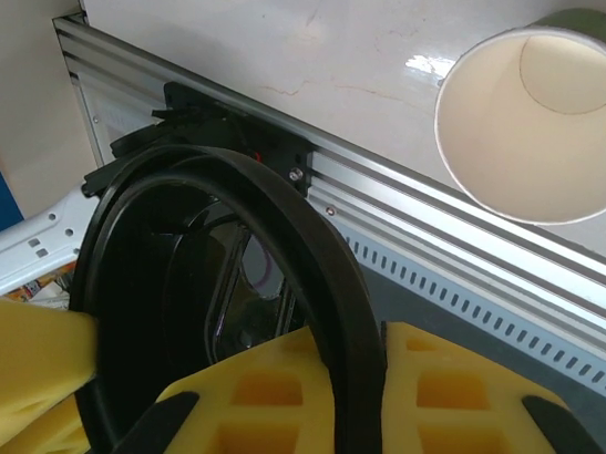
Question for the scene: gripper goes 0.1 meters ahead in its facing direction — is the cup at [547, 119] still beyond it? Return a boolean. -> true
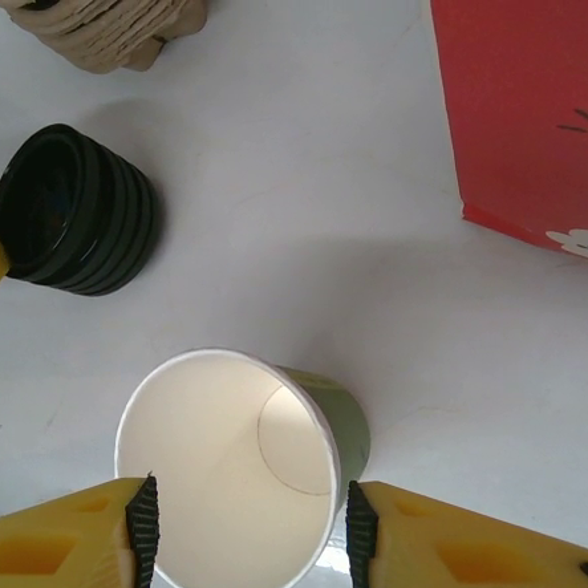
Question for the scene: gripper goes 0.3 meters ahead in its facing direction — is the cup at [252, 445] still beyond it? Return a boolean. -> false
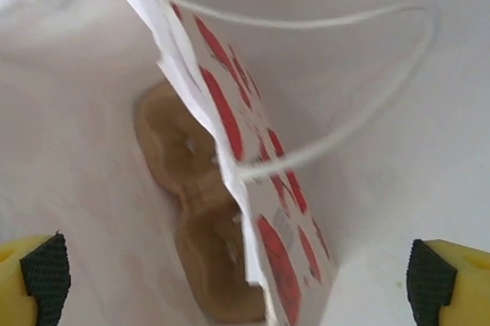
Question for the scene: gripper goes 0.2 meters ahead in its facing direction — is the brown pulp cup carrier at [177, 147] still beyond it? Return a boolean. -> true
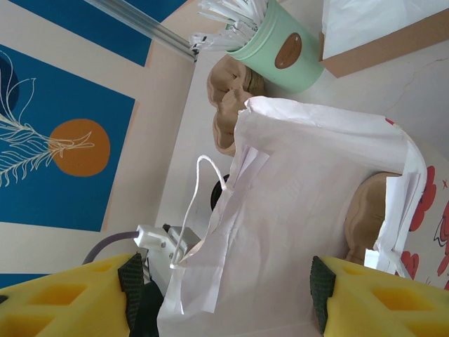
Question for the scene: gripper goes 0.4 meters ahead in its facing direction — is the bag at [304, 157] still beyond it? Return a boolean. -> false
